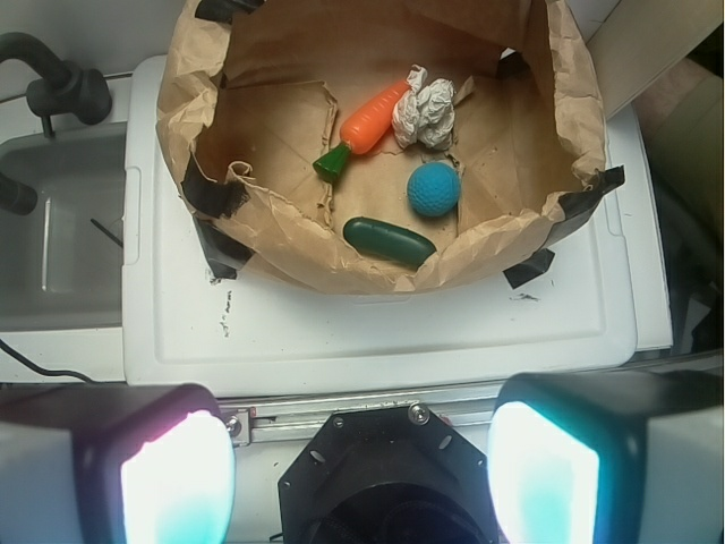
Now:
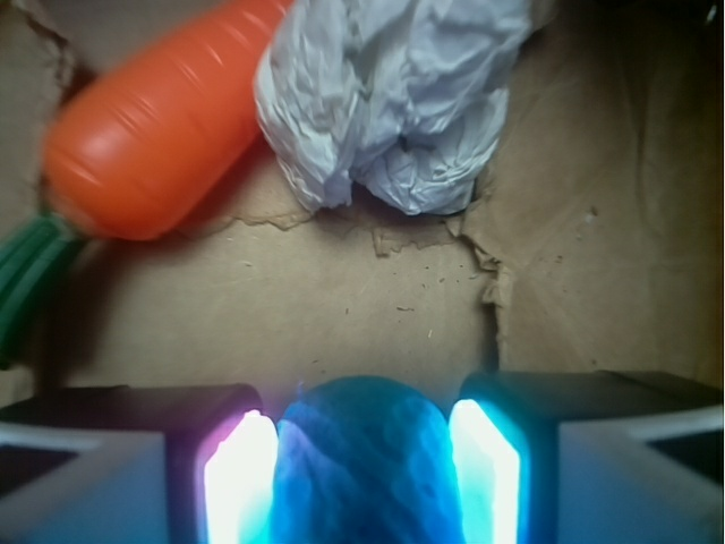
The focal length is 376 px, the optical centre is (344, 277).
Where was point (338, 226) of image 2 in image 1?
[410, 153]
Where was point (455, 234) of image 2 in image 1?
[447, 154]
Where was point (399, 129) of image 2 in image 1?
[427, 122]
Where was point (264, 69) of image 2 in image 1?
[395, 109]
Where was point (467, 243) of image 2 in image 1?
[450, 157]
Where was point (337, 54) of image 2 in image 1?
[414, 108]
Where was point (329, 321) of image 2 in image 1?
[408, 180]
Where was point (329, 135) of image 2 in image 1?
[412, 124]
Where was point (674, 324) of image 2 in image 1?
[526, 185]
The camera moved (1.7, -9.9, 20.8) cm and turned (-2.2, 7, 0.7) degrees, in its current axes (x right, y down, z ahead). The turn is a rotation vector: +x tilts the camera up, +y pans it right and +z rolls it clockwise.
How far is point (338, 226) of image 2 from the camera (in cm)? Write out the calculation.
Match in image 1: (410, 153)
Lens distortion: small
Corrected for the turn = (410, 153) rotated by (2.2, -7, -0.7) degrees = (362, 138)
Parallax in y = 138 − 226 = -88 px
Pixels from centre = 138 − 277 = -139 px
Depth = (focal length × move down − pixels from centre × move ahead) / parallax = (376 × (-9.9) − (-139) × 20.8) / (-88) = (-3722.4 − (-2891.2)) / (-88) = -831.2 / (-88) = 9.4 cm
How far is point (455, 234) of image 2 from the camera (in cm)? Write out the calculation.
Match in image 1: (447, 154)
Lens distortion: small
Corrected for the turn = (447, 154) rotated by (2.2, -7, -0.7) degrees = (398, 140)
Parallax in y = 140 − 234 = -94 px
Pixels from centre = 140 − 277 = -137 px
Depth = (focal length × move down − pixels from centre × move ahead) / parallax = (376 × (-9.9) − (-137) × 20.8) / (-94) = (-3722.4 − (-2849.6)) / (-94) = -872.8 / (-94) = 9.3 cm
